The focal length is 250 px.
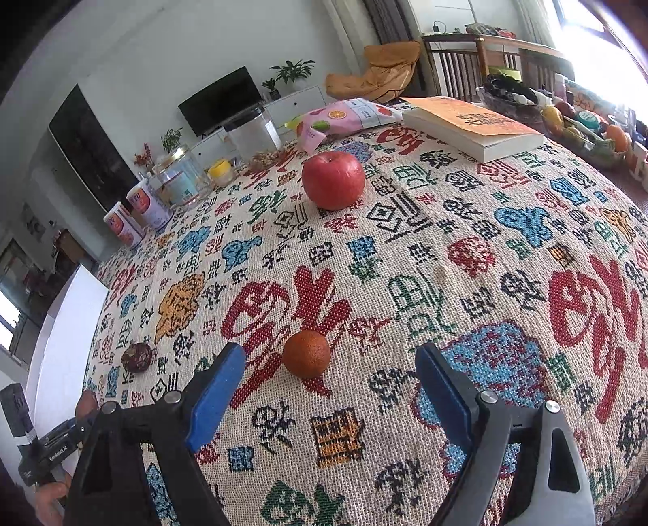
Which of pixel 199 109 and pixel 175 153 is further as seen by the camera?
pixel 199 109

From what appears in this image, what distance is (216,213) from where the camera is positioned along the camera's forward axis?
1.279 ft

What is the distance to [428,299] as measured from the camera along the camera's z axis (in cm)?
16.8

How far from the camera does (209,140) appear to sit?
2.23 m

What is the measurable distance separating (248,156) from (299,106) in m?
2.38

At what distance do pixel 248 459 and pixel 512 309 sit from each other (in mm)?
212

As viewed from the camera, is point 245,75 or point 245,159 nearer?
point 245,159

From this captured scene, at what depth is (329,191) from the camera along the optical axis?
0.793 feet

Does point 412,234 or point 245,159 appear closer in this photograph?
point 412,234

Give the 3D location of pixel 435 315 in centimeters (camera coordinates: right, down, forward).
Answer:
(7.3, 2.5, 15.7)

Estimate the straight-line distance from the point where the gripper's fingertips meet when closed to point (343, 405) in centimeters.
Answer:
4.7

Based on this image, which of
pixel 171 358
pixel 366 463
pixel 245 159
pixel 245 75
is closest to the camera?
pixel 366 463

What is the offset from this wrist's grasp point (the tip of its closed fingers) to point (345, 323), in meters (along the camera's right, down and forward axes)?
(0.012, -0.004, 0.052)

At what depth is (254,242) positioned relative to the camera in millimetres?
285

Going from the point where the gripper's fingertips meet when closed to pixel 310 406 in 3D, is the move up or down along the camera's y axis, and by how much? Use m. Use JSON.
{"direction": "down", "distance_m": 0.048}

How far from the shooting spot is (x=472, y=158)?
0.25 metres

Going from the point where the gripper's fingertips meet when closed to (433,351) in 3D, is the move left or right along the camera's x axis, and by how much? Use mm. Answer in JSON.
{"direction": "right", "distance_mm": 43}

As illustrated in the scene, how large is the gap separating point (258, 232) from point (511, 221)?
28.0cm

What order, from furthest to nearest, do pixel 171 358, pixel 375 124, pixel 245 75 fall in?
pixel 245 75 → pixel 375 124 → pixel 171 358

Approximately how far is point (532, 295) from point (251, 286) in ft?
0.81

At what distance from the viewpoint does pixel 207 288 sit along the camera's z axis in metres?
0.26

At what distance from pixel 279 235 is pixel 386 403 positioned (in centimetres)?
21.0

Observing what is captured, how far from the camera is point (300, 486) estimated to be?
116 millimetres

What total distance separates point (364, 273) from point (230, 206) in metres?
0.28

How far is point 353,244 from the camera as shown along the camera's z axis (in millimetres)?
223

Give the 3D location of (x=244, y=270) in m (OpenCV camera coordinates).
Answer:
(-0.087, -0.009, 0.252)

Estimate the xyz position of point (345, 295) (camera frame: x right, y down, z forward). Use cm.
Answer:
(1.4, 1.3, 19.4)
